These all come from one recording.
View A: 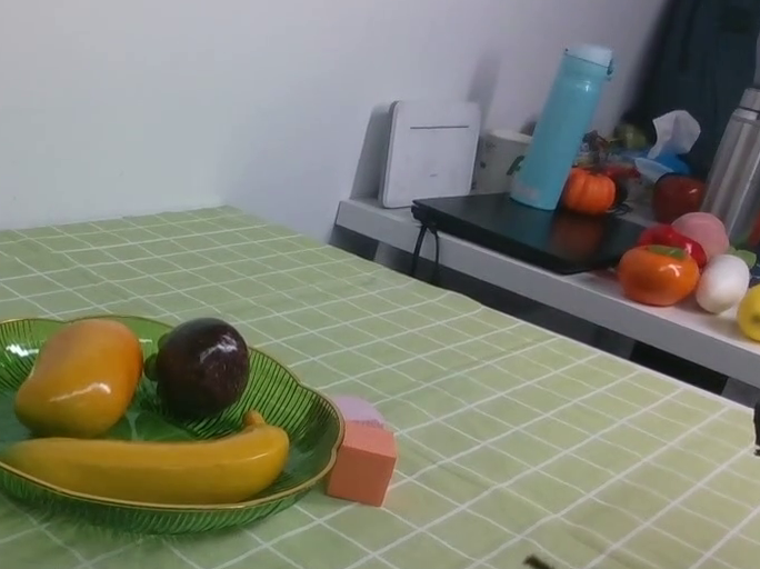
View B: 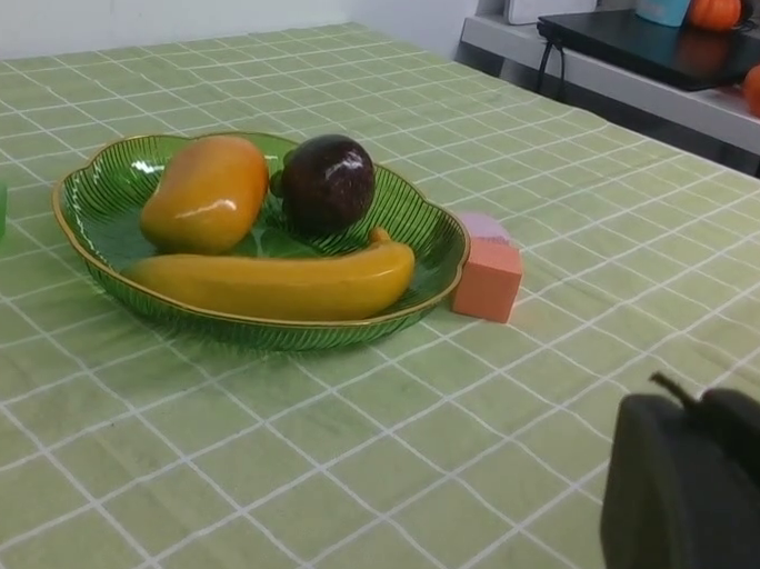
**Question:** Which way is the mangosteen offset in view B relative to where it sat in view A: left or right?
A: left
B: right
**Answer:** B: right

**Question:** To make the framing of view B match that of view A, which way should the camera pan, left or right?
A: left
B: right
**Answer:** B: right

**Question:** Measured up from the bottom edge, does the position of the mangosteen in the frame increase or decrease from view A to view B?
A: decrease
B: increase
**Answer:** B: increase

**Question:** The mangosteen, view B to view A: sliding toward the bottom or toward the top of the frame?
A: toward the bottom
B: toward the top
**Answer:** A: toward the bottom

